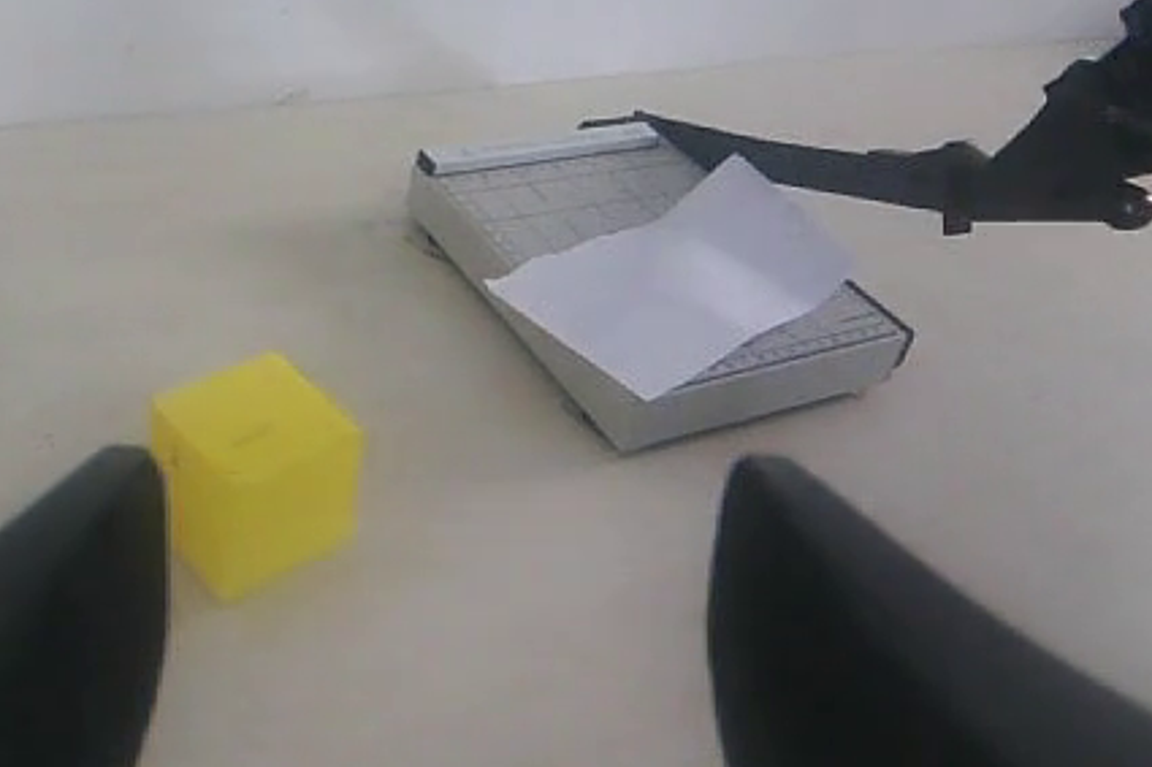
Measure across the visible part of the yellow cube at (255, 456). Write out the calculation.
Real span ~ 8.3 cm
Opposite edges: (223, 373), (297, 565)
Span in pixels = sqrt((297 - 223)**2 + (565 - 373)**2) = 206 px
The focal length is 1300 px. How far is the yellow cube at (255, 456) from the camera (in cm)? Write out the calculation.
Depth = focal length * real span / span in pixels = 1300 * 8.3 / 206 = 52.4 cm
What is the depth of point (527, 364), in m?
0.67
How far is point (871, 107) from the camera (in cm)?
101.0
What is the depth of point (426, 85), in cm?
90.8
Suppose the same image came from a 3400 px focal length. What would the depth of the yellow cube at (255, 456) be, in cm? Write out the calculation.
Depth = focal length * real span / span in pixels = 3400 * 8.3 / 206 = 137.0 cm
